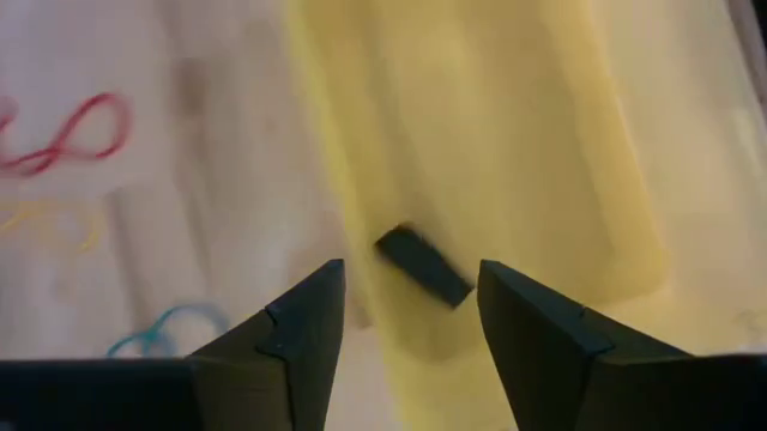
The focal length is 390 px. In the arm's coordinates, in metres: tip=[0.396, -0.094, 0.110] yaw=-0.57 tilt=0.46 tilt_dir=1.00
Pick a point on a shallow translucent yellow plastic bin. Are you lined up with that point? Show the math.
Shallow translucent yellow plastic bin: at (461, 95)
Where the gripper would land: (401, 266)
Offset right in the image ≈ 0.036 m
Offset up in the image ≈ 0.101 m
Image right, in the arm's axes = (cos(yaw), sin(yaw)) = (cos(-0.57), sin(-0.57)) = (0.842, -0.540)
Image up, in the arm's axes = (-sin(yaw), cos(yaw)) = (0.540, 0.842)
Move = offset right * image right + offset up * image up = 0.036 * (0.842, -0.540) + 0.101 * (0.540, 0.842) = (0.085, 0.066) m
Goal = tip + move = (0.396, -0.094) + (0.085, 0.066) = (0.481, -0.028) m
Distance to move = sqrt(0.085^2 + 0.066^2) = 0.108 m
Lined up (within 0.02 m)? 0.108 >= 0.02, so no
